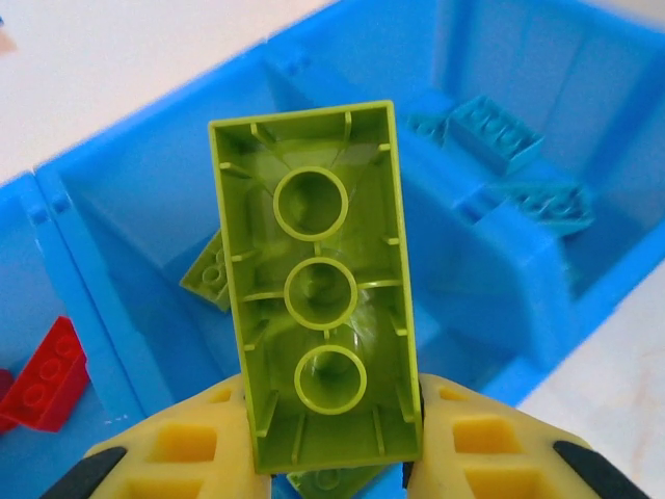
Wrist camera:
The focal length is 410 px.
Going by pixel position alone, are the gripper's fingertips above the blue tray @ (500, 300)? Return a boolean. false
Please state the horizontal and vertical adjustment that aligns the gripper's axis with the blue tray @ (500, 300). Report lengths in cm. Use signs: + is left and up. [-7.2, -2.7]
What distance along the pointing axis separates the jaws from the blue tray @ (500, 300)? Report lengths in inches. 3.3
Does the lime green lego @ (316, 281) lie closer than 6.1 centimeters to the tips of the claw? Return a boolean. true
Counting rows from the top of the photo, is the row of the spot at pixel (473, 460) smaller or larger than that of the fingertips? larger
